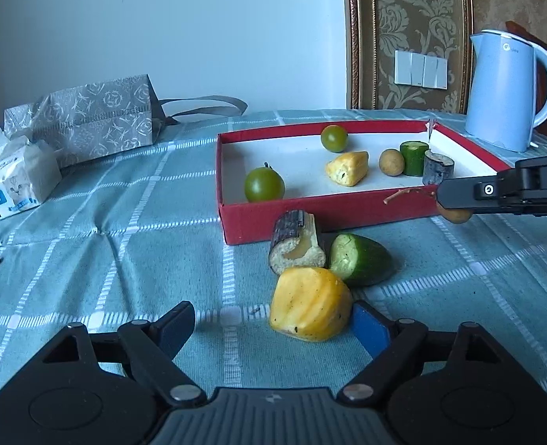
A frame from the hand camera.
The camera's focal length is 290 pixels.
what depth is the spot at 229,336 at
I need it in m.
0.152 m
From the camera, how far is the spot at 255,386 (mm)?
126 mm
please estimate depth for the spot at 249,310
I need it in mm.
167 mm
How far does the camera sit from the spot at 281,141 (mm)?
365 mm
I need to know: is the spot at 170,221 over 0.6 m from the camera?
No
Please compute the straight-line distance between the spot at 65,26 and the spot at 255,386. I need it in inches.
34.4 in
